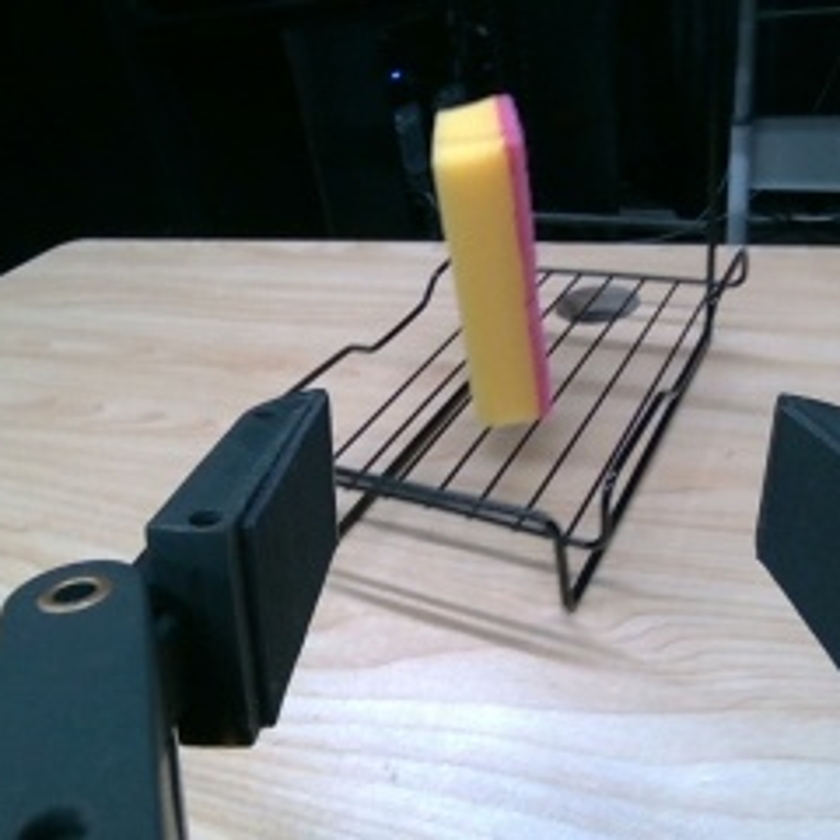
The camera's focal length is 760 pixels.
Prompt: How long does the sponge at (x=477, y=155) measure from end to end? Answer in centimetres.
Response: 12.1 cm

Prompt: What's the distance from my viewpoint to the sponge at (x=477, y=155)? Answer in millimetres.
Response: 246 mm

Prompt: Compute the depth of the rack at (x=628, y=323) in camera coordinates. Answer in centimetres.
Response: 42.9 cm

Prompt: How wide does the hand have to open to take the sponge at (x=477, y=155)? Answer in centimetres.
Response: 2.8 cm

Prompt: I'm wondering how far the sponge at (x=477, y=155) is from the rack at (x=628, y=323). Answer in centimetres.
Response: 20.3 cm

